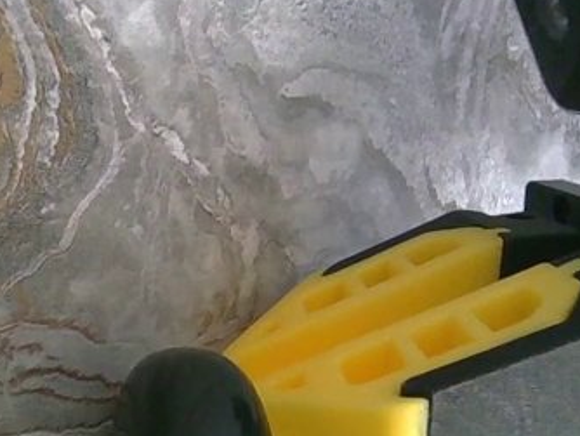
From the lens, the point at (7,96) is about 9.4 centimetres away.
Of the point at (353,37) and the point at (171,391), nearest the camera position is the point at (171,391).
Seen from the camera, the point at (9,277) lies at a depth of 9.8 centimetres.
